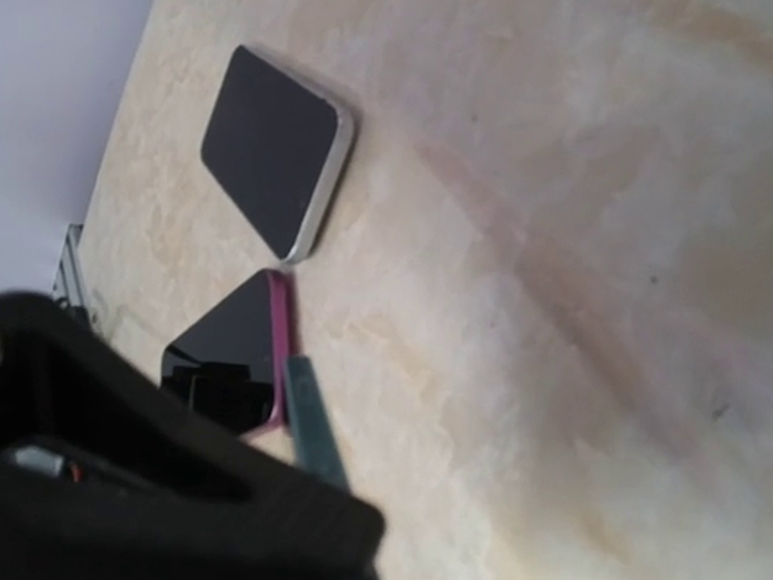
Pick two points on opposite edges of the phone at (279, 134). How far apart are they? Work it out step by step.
Physical size ≈ 7.1 cm
Opposite edges: (247, 218), (301, 77)
Apparent size = √((301 − 247)² + (218 − 77)²) = 151 px
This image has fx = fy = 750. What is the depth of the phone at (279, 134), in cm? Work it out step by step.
Depth = focal length × physical size / apparent size = 750 × 7.1 / 151 = 35.3 cm
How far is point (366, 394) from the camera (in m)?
0.27
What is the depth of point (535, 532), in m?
0.20
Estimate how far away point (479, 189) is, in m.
0.24
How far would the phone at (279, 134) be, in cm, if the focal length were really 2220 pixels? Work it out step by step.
Depth = focal length × physical size / apparent size = 2220 × 7.1 / 151 = 104.4 cm
